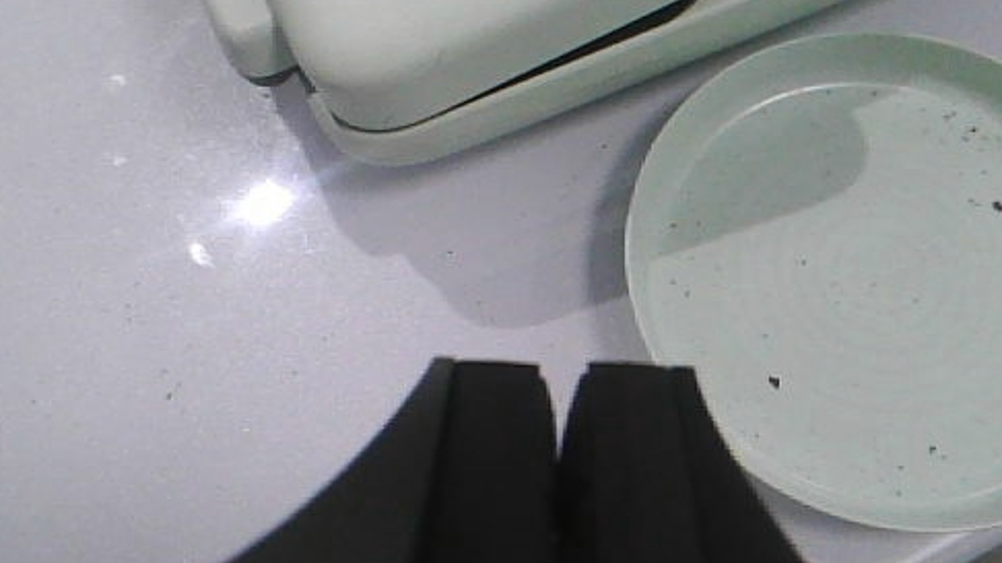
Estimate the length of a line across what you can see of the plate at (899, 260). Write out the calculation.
Real size ≈ 18.1 cm
Edge pixels: (899, 38), (899, 526)
Apparent size = 526 − 38 = 488 px
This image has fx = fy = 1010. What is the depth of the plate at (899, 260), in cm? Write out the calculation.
Distance from the camera = focal length × real size / apparent size = 1010 × 18.1 / 488 = 37.5 cm
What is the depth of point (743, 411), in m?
0.347
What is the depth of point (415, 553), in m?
0.078
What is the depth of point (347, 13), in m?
0.309
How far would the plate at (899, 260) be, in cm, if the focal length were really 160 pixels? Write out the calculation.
Distance from the camera = focal length × real size / apparent size = 160 × 18.1 / 488 = 5.9 cm
